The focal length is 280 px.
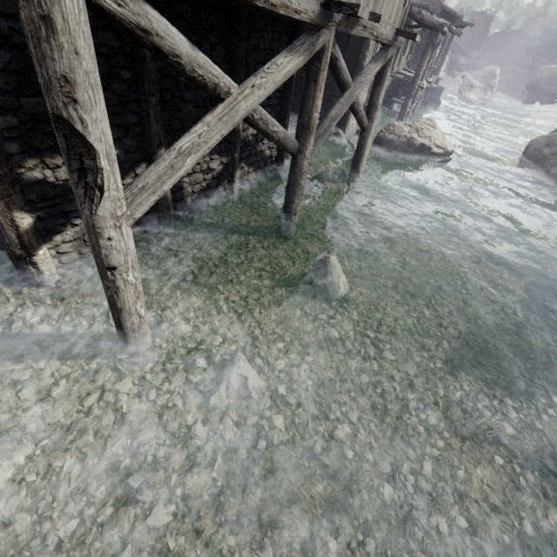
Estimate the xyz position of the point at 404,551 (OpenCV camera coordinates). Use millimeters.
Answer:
(1537, 3335, 3404)

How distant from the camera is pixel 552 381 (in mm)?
5723

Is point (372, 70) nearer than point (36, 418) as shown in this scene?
No

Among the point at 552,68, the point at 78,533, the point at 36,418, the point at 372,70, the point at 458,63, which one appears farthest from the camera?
the point at 458,63

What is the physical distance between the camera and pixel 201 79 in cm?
344

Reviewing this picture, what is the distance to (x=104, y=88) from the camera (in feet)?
14.5

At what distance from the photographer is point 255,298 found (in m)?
5.89

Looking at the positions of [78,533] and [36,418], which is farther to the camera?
[36,418]

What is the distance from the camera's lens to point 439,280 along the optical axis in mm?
7625

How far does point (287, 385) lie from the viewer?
4664 millimetres

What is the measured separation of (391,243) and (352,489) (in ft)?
21.9

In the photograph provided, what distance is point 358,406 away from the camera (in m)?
4.64

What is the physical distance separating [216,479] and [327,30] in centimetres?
723

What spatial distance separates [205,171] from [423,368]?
6.72 m

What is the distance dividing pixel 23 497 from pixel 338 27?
327 inches

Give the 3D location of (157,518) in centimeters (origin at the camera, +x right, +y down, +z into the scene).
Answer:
(-138, 273, 317)

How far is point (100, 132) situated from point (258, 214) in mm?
5722

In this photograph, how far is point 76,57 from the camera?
2.18 metres

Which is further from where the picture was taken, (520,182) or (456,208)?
(520,182)

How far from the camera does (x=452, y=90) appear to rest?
39969 millimetres

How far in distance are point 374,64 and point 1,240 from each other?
929cm

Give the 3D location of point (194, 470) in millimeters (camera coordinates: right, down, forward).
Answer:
(-1081, 2471, 3586)

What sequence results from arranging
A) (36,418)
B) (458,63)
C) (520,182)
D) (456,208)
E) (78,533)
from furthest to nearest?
1. (458,63)
2. (520,182)
3. (456,208)
4. (36,418)
5. (78,533)
